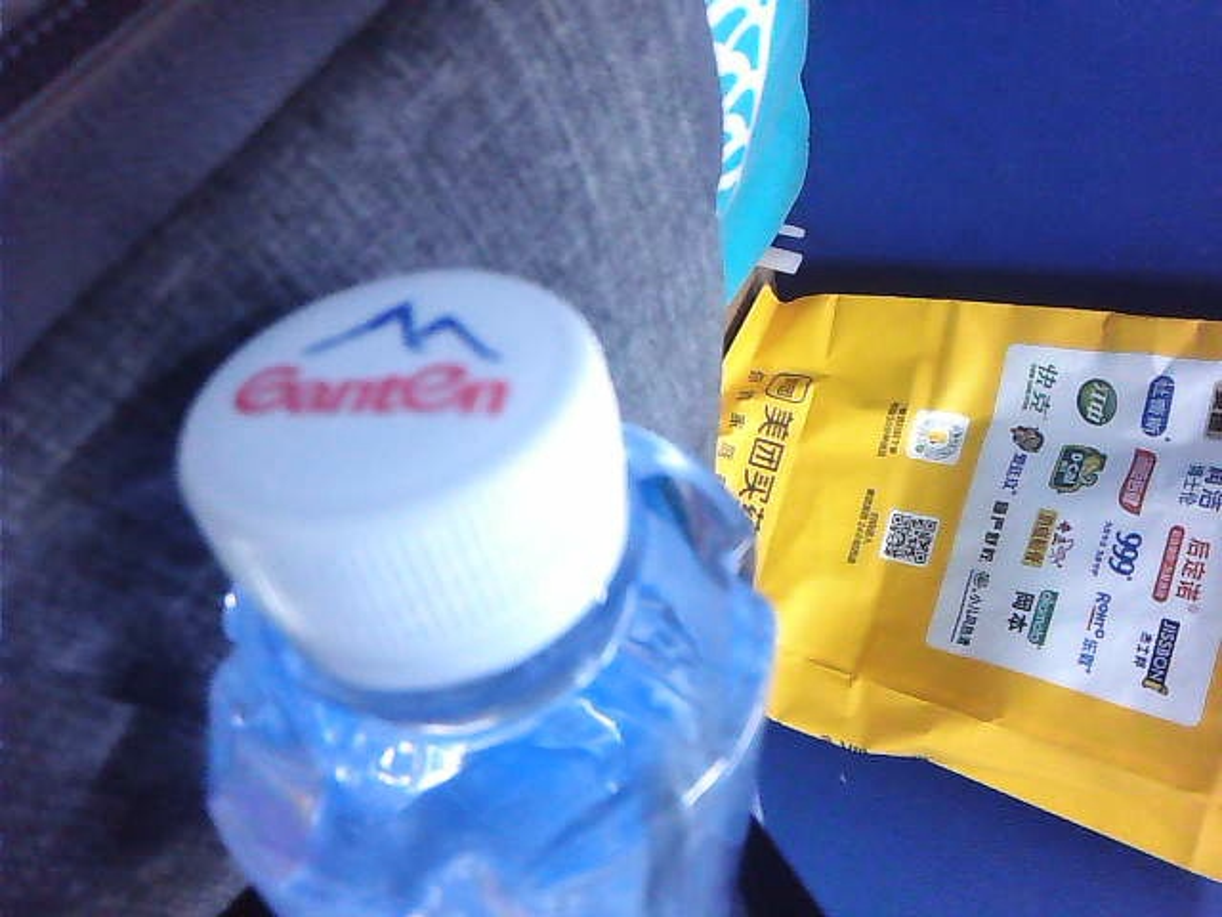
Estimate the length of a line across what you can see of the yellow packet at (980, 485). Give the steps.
Physical span ≈ 16.8 cm
Endpoints: (962, 771), (992, 304)
Apparent span = √((992 − 962)² + (771 − 304)²) = 468 px
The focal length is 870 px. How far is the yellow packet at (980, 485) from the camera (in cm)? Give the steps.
Distance = focal length × physical span / apparent span = 870 × 16.8 / 468 = 31.2 cm
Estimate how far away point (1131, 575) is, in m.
0.28
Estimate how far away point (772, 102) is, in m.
0.25
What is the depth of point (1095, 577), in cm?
28.1
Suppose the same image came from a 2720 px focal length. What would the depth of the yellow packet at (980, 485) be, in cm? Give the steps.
Distance = focal length × physical span / apparent span = 2720 × 16.8 / 468 = 97.6 cm
